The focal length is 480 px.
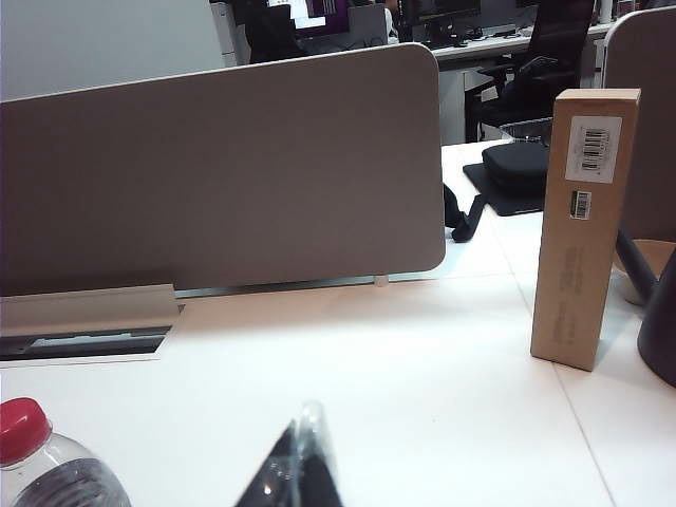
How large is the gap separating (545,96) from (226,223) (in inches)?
108.98

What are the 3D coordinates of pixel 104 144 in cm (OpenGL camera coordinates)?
(-33.3, 15.0, -67.1)

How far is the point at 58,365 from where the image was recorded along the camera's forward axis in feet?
2.28

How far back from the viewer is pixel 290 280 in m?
0.75

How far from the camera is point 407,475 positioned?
17.83 inches

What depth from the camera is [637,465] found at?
16.93 inches

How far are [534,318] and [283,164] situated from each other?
14.72 inches

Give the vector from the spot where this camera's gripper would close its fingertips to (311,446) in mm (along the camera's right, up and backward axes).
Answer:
(-25, -164, -404)

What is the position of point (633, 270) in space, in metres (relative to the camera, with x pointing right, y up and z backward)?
(0.341, -0.022, -0.570)

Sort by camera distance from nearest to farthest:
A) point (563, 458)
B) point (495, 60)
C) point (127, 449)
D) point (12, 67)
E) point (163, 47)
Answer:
point (563, 458) → point (127, 449) → point (12, 67) → point (163, 47) → point (495, 60)

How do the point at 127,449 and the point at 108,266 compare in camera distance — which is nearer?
the point at 127,449

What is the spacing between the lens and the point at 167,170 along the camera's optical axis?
679 mm

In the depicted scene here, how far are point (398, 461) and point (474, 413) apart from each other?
9.9 cm

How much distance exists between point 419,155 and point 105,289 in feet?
1.73

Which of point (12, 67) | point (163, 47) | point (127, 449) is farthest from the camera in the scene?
point (163, 47)

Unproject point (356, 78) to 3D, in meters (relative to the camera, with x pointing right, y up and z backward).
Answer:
(0.015, 0.213, -0.593)

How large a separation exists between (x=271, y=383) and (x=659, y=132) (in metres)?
0.59

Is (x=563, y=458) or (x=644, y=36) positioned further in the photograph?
(x=644, y=36)

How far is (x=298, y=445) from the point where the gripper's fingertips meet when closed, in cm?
44.2

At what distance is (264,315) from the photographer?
736mm

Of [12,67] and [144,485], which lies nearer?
[144,485]

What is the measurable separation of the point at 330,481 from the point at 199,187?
431mm

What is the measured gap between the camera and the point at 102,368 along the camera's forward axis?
67.4 cm

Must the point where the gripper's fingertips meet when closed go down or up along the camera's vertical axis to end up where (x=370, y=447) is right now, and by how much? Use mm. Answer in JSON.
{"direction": "down", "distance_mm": 161}

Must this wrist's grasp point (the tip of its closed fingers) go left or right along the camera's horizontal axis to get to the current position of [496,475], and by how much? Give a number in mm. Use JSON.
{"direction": "right", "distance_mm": 148}

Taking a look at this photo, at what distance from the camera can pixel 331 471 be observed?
18.48 inches

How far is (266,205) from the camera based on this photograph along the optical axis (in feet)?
2.26
